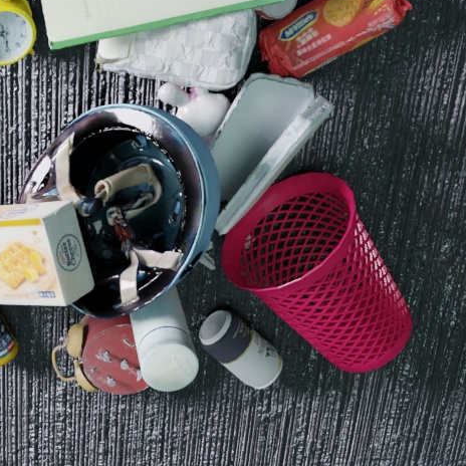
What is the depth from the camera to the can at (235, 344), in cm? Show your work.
Edge pixels: (205, 318), (276, 380)
Actual span across the view ~ 12.9 cm
Span in the image = sqrt((276 - 205)**2 + (380 - 318)**2) = 94 px
Focal length ~ 920 px
Distance = focal length * actual span / span in the image = 920 * 12.9 / 94 = 126.3 cm
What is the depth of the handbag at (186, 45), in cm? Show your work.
Edge pixels: (97, 62), (256, 30)
Actual span across the view ~ 18.3 cm
Span in the image = sqrt((256 - 97)**2 + (62 - 30)**2) = 162 px
Distance = focal length * actual span / span in the image = 920 * 18.3 / 162 = 103.9 cm
